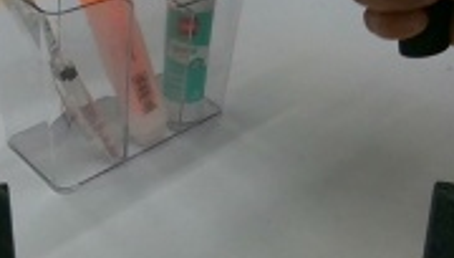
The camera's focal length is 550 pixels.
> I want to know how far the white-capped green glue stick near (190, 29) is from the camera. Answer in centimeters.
28.6 cm.
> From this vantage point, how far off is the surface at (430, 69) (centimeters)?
44.1 cm.
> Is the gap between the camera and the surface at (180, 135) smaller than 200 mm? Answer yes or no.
No.
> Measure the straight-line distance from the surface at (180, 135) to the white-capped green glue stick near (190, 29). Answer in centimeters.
7.0 cm.
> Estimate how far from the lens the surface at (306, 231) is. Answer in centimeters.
28.0 cm.
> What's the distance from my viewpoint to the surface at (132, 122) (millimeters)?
289 mm.
